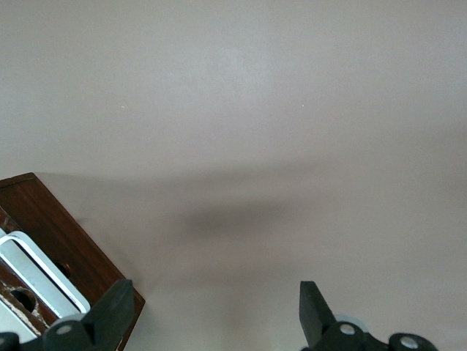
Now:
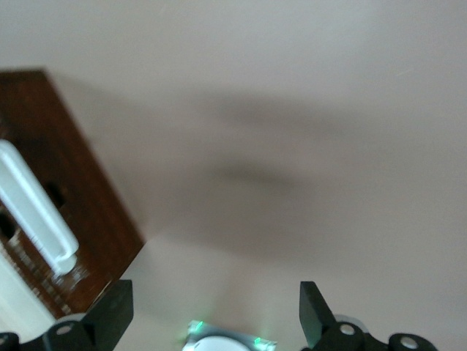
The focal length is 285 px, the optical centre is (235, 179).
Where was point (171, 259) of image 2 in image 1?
[172, 307]
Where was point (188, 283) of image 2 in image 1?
[193, 327]
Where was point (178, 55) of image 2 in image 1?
[140, 134]
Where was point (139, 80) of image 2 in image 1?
[114, 160]
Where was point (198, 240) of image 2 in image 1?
[192, 280]
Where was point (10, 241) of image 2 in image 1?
[32, 314]
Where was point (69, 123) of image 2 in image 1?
[61, 210]
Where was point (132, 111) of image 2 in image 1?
[112, 186]
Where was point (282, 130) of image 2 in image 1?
[232, 167]
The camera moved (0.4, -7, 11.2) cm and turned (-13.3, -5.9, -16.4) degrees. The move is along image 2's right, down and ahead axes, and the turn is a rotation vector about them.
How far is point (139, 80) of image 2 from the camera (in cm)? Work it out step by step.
Same point in image 1: (114, 160)
Lens distortion: small
Corrected for the turn = (114, 160) rotated by (13.3, 5.9, 16.4) degrees = (161, 63)
Parallax in x = 161 - 139 = 22 px
Pixels from centre = 161 - 235 = -74 px
Depth = (focal length * move right - pixels from centre * move ahead) / parallax = (285 * 0.4 - (-74) * 11.2) / 22 = (114 - (-828.8)) / 22 = 942.8 / 22 = 42.9 cm
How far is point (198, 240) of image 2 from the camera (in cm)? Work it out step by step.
Same point in image 1: (192, 280)
Lens distortion: small
Corrected for the turn = (192, 280) rotated by (13.3, 5.9, 16.4) degrees = (207, 199)
Parallax in y = 199 - 240 = -41 px
Pixels from centre = 199 - 179 = 20 px
Depth = (focal length * move down - pixels from centre * move ahead) / parallax = (285 * (-7) - 20 * 11.2) / (-41) = (-1995 - 224) / (-41) = -2219 / (-41) = 54.1 cm
